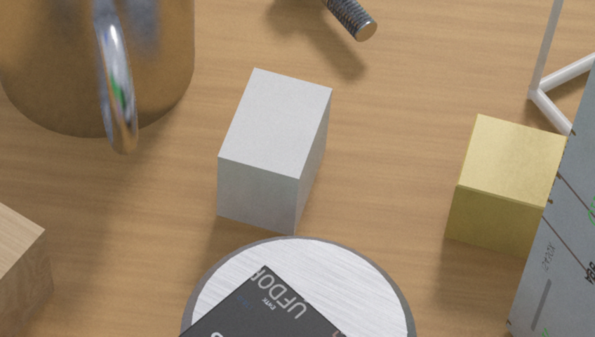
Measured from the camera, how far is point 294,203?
58.7 cm

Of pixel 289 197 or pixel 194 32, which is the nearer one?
pixel 289 197

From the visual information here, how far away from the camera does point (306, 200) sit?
614mm

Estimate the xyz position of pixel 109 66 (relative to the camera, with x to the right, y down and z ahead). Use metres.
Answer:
(-0.068, -0.037, 0.556)

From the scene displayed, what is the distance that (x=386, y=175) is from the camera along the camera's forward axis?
62.5 cm

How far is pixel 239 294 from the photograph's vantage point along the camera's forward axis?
15.46 inches

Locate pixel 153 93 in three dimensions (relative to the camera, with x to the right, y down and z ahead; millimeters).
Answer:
(-59, -30, 619)

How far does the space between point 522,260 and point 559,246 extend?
8.6 cm

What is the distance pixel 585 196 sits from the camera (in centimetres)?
49.1

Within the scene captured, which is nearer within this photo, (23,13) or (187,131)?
(23,13)

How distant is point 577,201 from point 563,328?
0.07 m

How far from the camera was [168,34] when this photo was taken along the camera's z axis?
0.60m

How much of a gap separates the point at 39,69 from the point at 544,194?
202mm

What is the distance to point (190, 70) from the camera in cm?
64.1

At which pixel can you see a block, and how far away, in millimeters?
(504, 185), 580 millimeters

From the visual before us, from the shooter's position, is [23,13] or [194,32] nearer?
[23,13]

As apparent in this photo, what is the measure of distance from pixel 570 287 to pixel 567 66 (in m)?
0.16

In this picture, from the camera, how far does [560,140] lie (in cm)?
59.4
